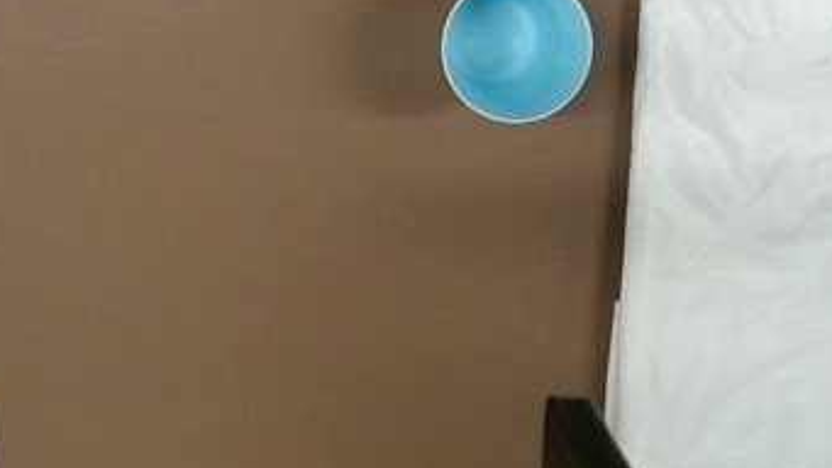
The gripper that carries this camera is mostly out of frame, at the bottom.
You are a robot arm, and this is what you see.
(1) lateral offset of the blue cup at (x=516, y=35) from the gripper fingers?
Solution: right: 4.8 in
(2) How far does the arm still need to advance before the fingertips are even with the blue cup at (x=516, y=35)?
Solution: 15.6 in
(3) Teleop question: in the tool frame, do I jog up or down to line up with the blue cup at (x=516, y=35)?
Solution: up
